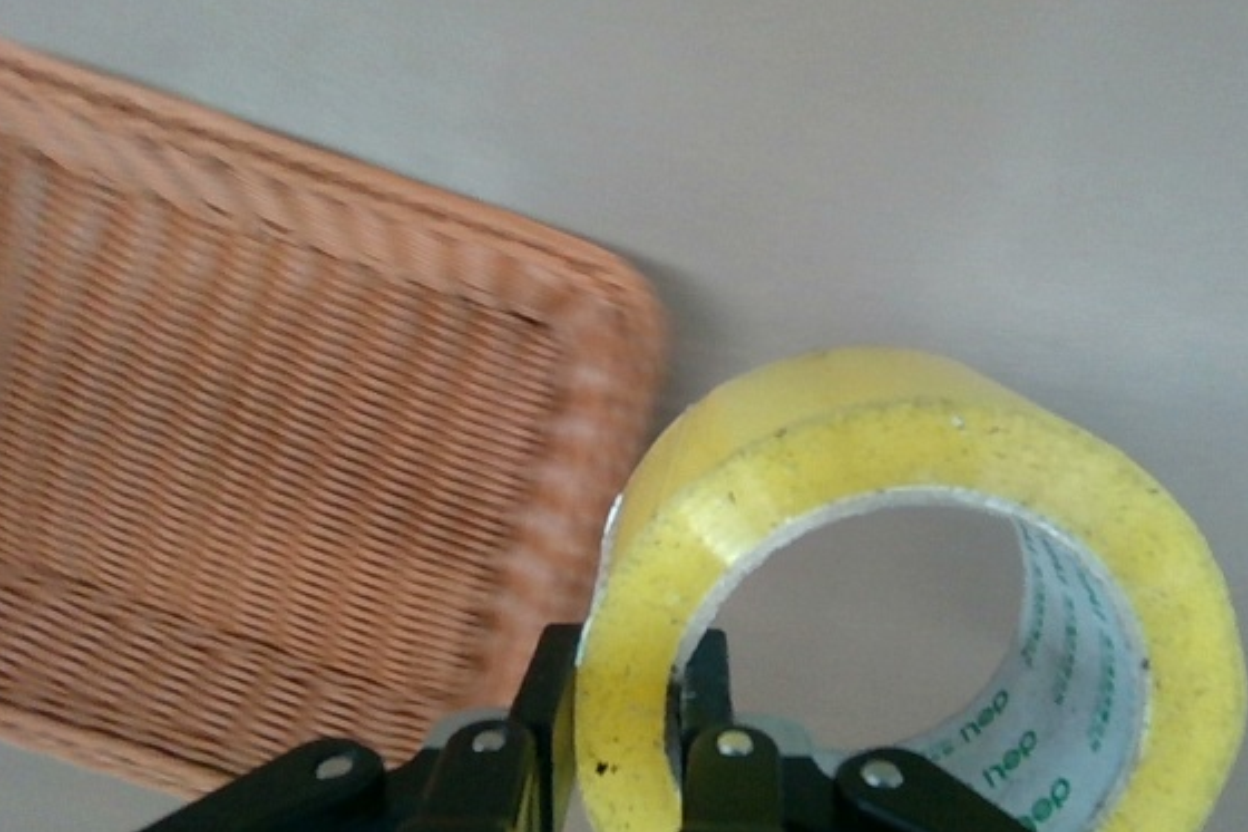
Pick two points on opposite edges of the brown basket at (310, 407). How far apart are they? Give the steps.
True size ≈ 24.5 cm
Edge pixels: (129, 775), (331, 154)
Size in pixels = √((331 − 129)² + (775 − 154)²) = 653 px
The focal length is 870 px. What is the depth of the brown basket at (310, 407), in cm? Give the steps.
Distance = focal length × true size ÷ size in pixels = 870 × 24.5 ÷ 653 = 32.6 cm
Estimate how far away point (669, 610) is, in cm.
13.1
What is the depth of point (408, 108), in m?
0.35
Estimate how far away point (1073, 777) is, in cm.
14.8
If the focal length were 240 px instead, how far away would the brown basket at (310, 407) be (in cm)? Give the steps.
Distance = focal length × true size ÷ size in pixels = 240 × 24.5 ÷ 653 = 9.0 cm
